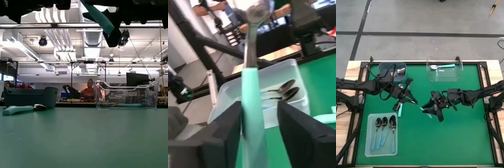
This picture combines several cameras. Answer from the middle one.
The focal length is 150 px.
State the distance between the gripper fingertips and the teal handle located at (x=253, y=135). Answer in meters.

0.023 m

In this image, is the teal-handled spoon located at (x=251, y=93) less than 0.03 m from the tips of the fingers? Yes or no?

yes

